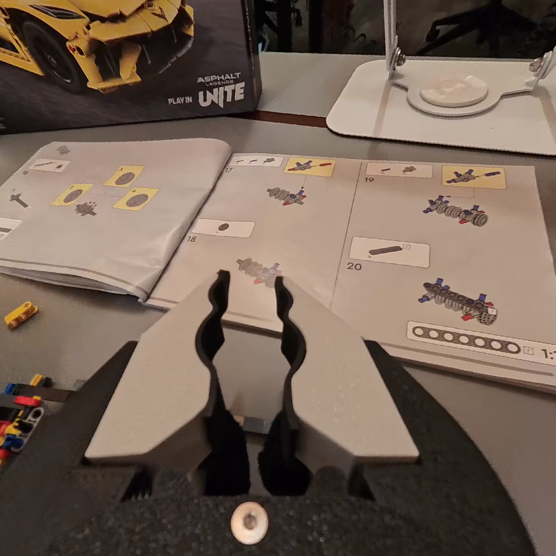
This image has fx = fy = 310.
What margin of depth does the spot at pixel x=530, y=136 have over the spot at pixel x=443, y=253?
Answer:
7.5 centimetres
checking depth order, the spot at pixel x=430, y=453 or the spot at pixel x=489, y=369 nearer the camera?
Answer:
The spot at pixel x=430, y=453
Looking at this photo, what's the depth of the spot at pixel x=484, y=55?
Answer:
179.8 centimetres
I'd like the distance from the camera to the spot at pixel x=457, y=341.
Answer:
18.9 centimetres
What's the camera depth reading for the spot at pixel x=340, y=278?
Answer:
22.5 centimetres
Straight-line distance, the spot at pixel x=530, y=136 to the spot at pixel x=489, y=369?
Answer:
24.0 centimetres
